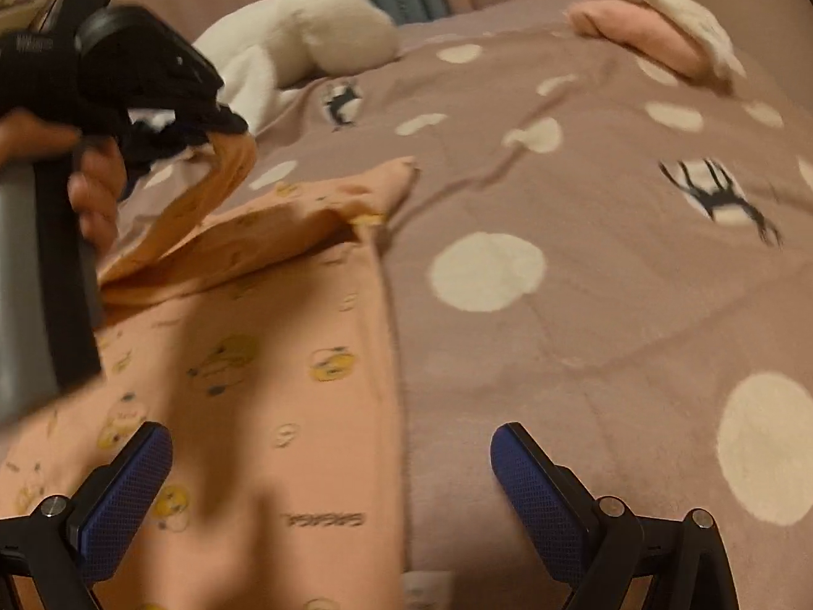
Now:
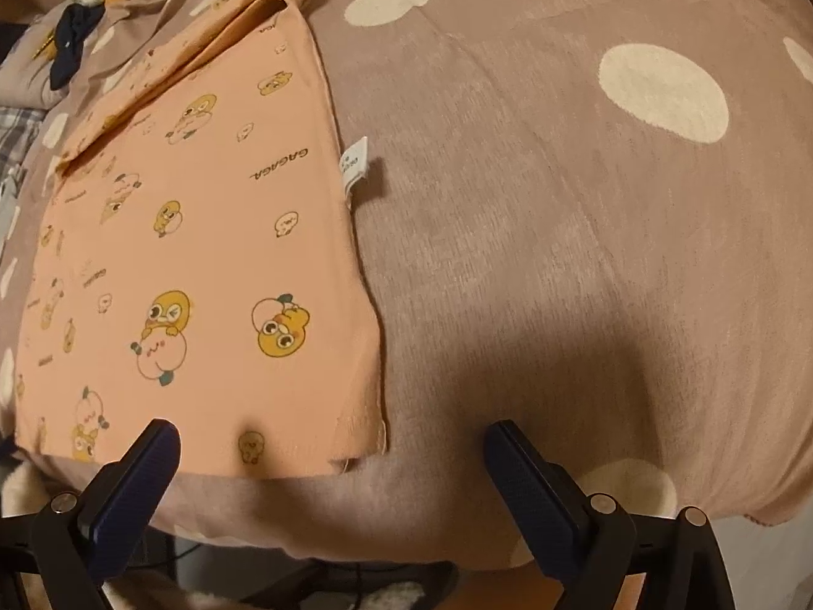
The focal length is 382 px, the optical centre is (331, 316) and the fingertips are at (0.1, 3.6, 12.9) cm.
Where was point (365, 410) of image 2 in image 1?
out of view
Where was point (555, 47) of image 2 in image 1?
[681, 394]
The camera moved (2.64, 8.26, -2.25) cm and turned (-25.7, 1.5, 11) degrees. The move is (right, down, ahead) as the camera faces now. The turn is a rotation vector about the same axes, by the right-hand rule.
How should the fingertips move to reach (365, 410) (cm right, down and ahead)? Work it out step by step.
Same point in image 1: out of view, so can't triangulate
Depth by eye ≈ 11.1 cm
Right of the camera = (x - centre x) * depth / focal length = (365 - 331) * 11.1 / 382 = 1.0 cm
Down from the camera = (y - centre y) * depth / focal length = (410 - 316) * 11.1 / 382 = 2.7 cm
Offset = (right, down, depth) - fingertips = (1.0, 2.7, 11.1) - (0.1, 3.6, 12.9) = (0.9, -0.9, -1.8) cm
Between the fingers? maybe
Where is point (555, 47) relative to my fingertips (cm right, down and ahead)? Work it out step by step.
Same point in image 1: (681, 394)
Lens distortion: too large to triangulate
Depth by eye ≈ 11.9 cm
Right of the camera ≈ 10.2 cm
Down from the camera ≈ -12.3 cm
Offset = (right, down, depth) - fingertips = (10.2, -12.3, 11.9) - (0.1, 3.6, 12.9) = (10.1, -15.9, -1.0) cm
Between the fingers? no
